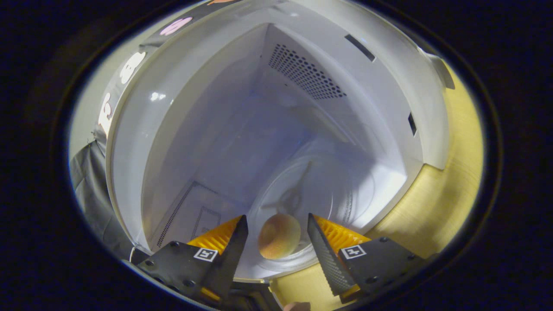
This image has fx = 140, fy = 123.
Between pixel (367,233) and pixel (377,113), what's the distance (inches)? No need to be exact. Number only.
7
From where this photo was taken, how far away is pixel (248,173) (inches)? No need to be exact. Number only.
12
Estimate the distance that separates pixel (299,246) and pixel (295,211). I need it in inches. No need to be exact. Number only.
3
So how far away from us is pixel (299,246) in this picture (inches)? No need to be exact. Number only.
6
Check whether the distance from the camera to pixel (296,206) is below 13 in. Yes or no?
yes
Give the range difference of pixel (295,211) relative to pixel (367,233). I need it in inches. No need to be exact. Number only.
3
